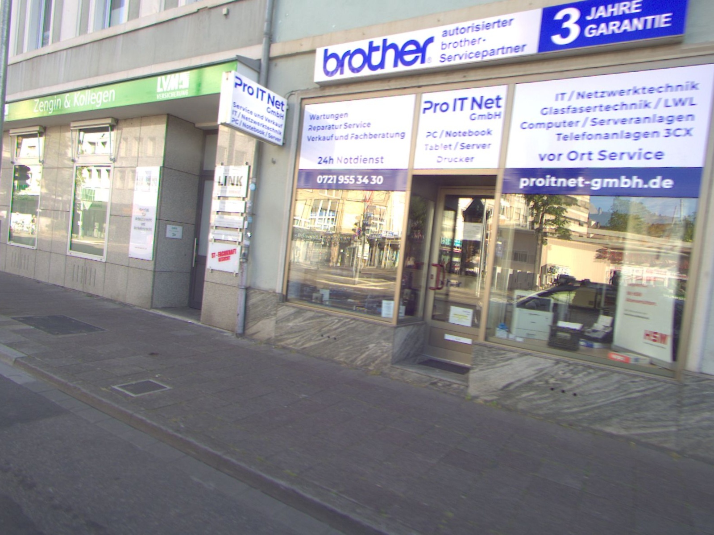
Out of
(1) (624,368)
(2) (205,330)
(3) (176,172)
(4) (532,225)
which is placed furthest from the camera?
(4) (532,225)

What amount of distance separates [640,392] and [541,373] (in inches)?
32.7

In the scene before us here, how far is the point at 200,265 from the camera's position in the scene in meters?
8.21

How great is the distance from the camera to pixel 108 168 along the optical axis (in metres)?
9.79

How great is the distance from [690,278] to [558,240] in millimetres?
12709

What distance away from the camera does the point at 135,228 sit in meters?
8.02

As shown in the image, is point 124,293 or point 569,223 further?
point 569,223

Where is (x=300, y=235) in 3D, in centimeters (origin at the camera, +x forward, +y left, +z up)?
(634, 80, 44)

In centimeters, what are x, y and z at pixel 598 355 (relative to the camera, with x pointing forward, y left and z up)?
(424, -240, -84)

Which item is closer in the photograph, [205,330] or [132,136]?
[205,330]

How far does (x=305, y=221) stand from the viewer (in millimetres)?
6395

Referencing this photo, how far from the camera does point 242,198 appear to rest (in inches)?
259

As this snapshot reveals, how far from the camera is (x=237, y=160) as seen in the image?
21.9ft

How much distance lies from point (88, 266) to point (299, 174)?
17.7ft

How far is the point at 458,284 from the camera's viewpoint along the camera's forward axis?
8309mm

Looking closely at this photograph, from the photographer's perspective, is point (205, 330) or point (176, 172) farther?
point (176, 172)

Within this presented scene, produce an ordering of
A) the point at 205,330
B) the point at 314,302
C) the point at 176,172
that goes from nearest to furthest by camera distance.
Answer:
the point at 314,302, the point at 205,330, the point at 176,172

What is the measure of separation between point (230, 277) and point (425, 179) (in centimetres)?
326

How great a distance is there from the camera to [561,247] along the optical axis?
1547 cm

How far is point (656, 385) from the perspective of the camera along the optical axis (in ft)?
12.1

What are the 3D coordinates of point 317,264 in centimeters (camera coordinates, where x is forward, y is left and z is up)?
(678, 60, 4)

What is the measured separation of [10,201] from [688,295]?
43.4 feet

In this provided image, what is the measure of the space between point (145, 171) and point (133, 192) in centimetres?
50
